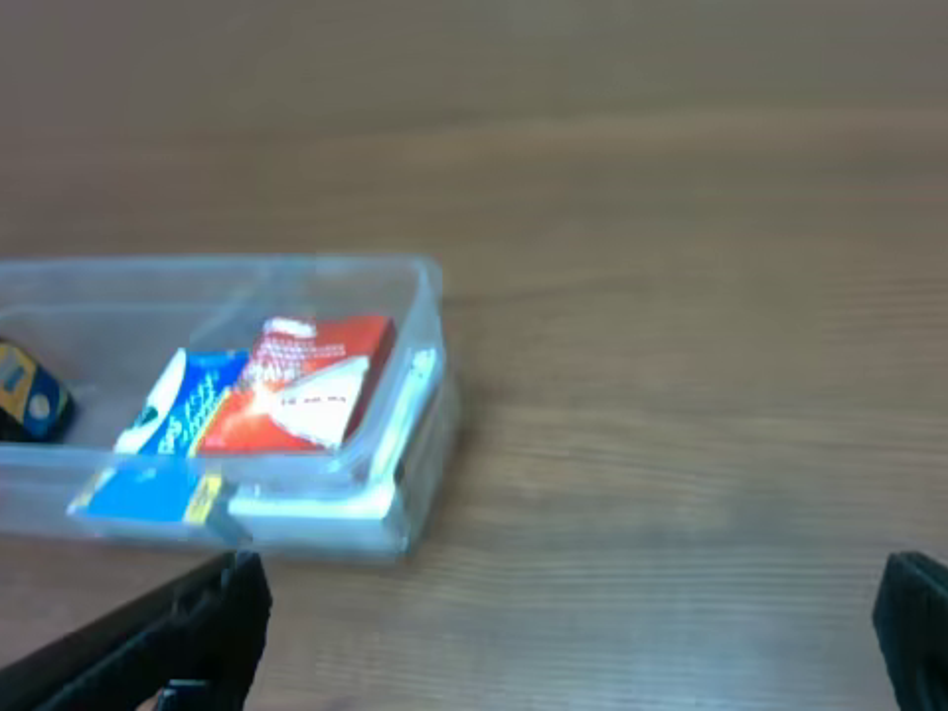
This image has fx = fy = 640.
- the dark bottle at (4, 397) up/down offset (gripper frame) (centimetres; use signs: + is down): 11.2
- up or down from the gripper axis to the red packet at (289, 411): down
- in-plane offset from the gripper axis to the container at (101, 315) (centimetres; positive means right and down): [-29.4, 7.4]
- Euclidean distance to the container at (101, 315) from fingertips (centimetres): 42.7
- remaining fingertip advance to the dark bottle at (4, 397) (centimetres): 26.2
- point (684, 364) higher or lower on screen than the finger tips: higher
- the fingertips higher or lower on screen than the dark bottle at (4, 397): lower
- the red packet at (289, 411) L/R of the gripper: left
